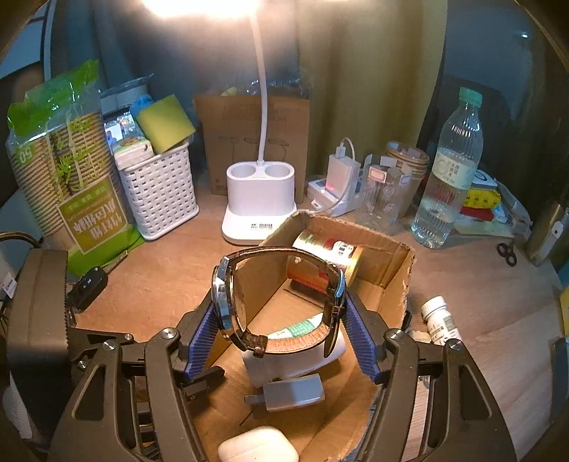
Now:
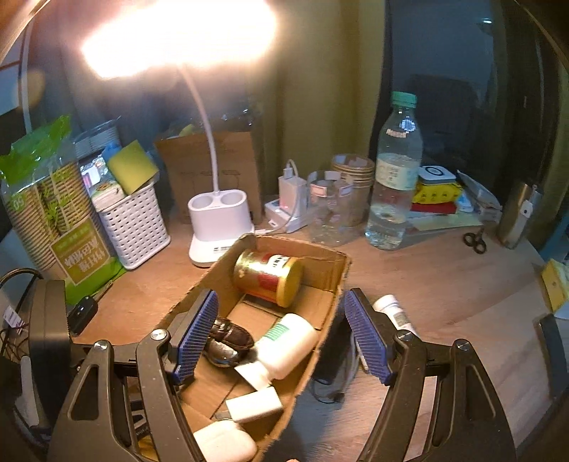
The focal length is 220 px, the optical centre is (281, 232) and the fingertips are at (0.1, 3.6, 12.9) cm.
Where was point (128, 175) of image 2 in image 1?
[160, 131]
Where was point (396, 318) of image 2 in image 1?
[446, 322]
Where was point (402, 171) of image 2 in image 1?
[462, 169]
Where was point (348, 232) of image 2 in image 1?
[395, 224]
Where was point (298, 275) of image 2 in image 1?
[358, 265]
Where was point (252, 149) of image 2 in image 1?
[306, 121]
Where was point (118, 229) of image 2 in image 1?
[141, 192]
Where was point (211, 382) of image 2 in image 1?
[244, 381]
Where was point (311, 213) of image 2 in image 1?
[362, 198]
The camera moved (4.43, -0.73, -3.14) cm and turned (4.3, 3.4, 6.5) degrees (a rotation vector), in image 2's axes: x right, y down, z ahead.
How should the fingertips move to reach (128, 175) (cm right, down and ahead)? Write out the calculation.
In image 1: (160, 131)
Lens distortion: too large to triangulate
Depth ≈ 24.1 cm
Right of the camera ≈ -20.9 cm
Down from the camera ≈ -7.9 cm
Offset = (right, down, depth) - fingertips = (-20.9, -7.9, 24.1) - (0.1, 3.6, 12.9) = (-21.0, -11.5, 11.2) cm
Would the fingertips close on that exact spot? no
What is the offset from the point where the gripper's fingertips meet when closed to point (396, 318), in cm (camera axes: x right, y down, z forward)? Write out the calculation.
In image 1: (446, 322)
Lens distortion: too large to triangulate
Depth ≈ 19.6 cm
Right of the camera ≈ 12.1 cm
Down from the camera ≈ 9.0 cm
Offset = (right, down, depth) - fingertips = (12.1, 9.0, 19.6) - (0.1, 3.6, 12.9) = (12.0, 5.4, 6.7) cm
Would the fingertips close on that exact spot? no
